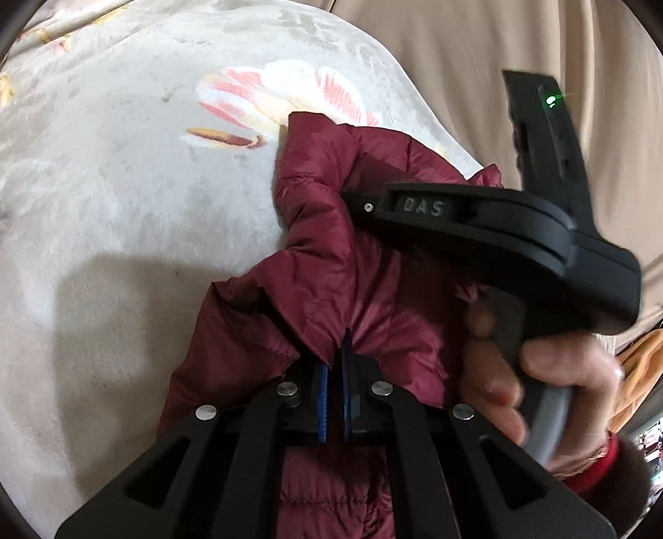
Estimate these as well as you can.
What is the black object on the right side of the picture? It is a hand-held gripper device marked DAS, gripped by a person's hand.
Which object has the greater depth, the pale floral blanket at (120, 172) or the surface at (297, 115)? I'd go with the surface at (297, 115).
Calculate the distance from the surface at (495, 214) to the surface at (273, 277). I need it in millimetres. No need to be exact. Close to 80mm.
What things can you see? Maroon quilted fabric, pale floral fabric, beige cloth, black gripper jaws, another hand-held gripper, a person's hand, orange-brown cloth.
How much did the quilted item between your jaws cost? I can't tell its price from the photo.
